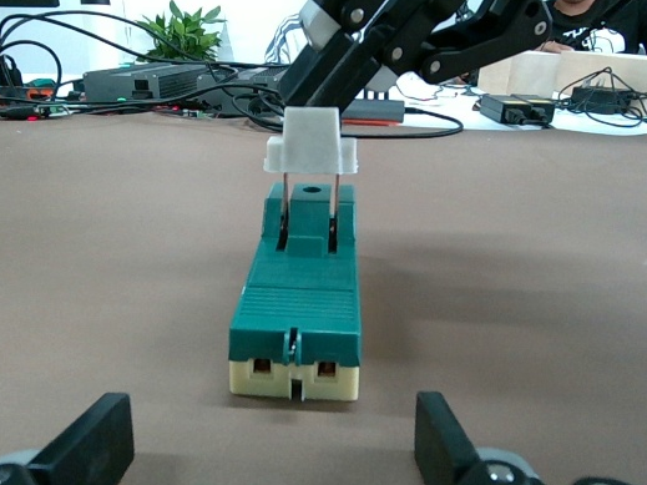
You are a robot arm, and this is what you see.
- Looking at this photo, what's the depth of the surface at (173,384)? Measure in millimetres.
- Approx. 172 millimeters.
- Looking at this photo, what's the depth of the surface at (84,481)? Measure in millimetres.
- Approx. 118 millimeters.
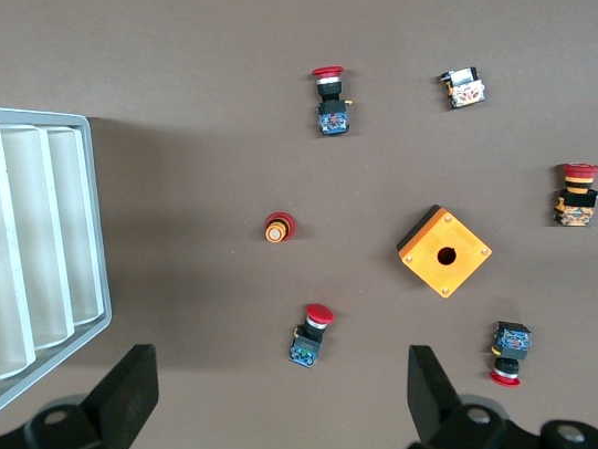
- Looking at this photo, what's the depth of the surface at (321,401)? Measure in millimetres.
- Approx. 603 millimeters.
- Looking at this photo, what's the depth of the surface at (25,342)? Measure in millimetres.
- Approx. 460 millimeters.
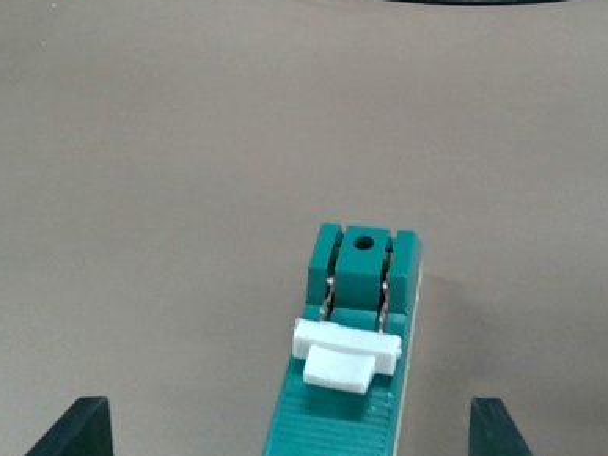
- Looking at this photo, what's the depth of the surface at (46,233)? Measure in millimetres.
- Approx. 352 millimeters.
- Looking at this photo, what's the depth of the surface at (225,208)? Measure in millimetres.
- Approx. 351 millimeters.
